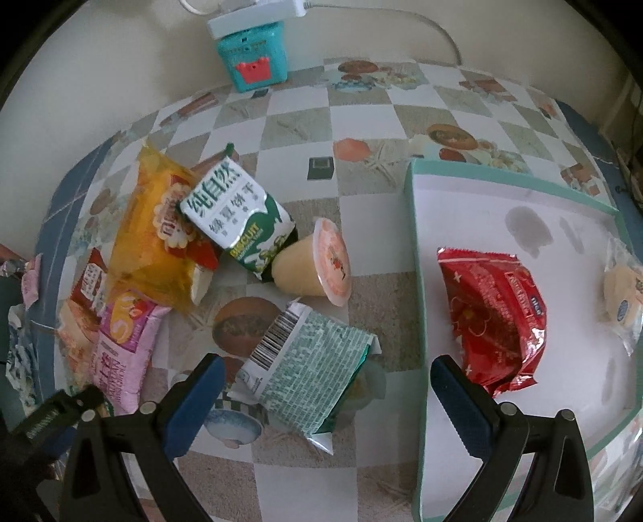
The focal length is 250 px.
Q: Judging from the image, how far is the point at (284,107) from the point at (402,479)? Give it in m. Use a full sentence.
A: The straight-line distance between the point at (284,107) and the point at (402,479) is 0.343 meters.
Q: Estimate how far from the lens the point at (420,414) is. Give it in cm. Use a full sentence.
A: The camera is separated from the point at (420,414) by 12.6 centimeters.
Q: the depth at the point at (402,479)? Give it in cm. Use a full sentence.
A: The distance from the camera to the point at (402,479) is 11.4 centimeters.
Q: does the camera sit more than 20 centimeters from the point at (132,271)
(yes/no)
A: no
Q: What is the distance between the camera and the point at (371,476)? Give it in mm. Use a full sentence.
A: The point at (371,476) sits 117 millimeters from the camera.
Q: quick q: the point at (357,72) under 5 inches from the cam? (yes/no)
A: no
